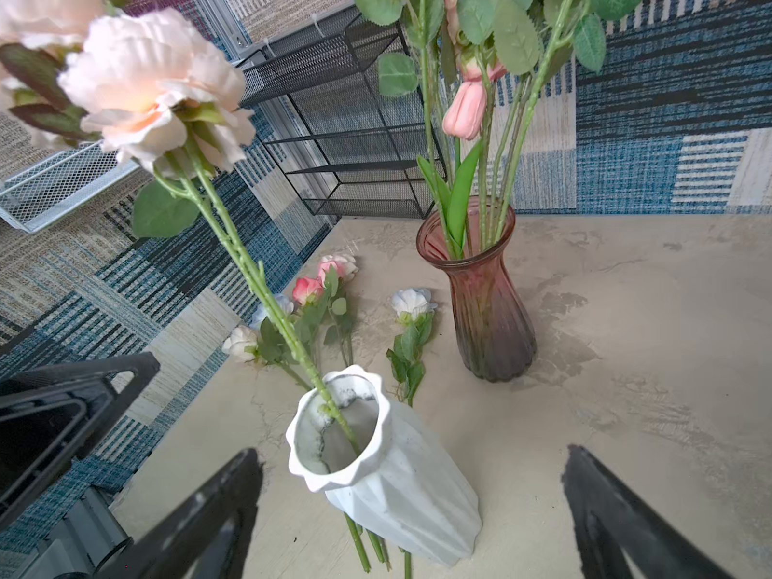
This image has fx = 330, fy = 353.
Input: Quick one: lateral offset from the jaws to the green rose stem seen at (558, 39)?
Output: Right: 4 in
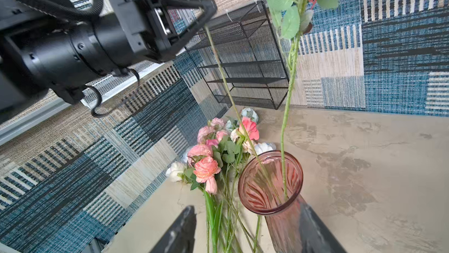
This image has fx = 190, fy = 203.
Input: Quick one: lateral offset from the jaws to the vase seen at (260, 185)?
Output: Right: 1 in
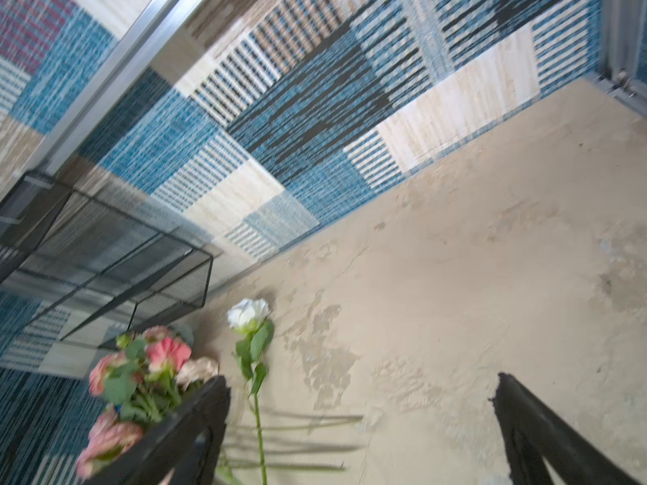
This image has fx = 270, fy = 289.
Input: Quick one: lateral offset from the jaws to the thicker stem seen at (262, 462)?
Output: Left: 5 in
